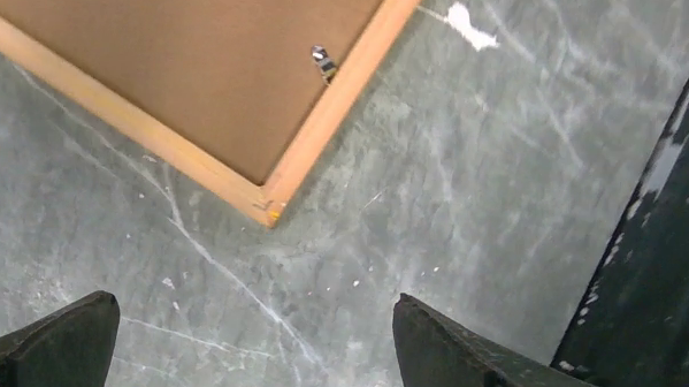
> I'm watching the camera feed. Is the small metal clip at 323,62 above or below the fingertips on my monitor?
above
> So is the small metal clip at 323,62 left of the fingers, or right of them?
right
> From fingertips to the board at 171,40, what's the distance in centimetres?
16.8cm
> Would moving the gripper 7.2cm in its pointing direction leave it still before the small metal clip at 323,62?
yes
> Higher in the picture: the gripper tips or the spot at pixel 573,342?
the gripper tips
